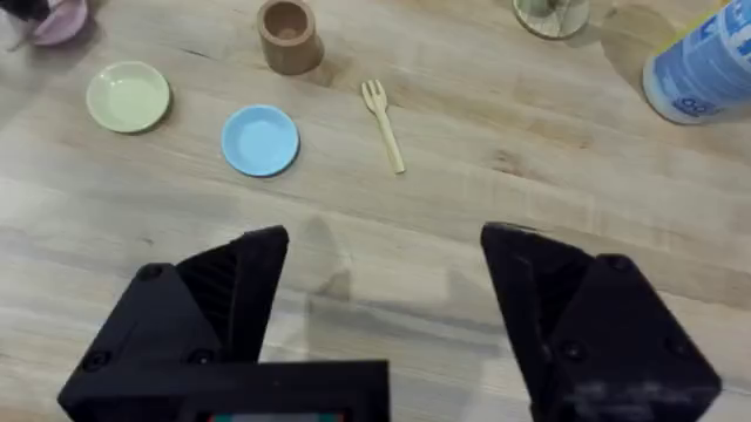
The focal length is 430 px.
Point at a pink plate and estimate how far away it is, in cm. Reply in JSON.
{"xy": [63, 24], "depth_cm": 45.4}
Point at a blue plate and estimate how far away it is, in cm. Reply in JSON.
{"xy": [259, 133], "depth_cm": 45.8}
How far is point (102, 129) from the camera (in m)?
0.44
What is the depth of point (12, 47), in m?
0.45
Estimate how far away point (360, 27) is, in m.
0.51
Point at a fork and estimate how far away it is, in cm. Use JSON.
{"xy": [373, 93], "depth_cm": 48.5}
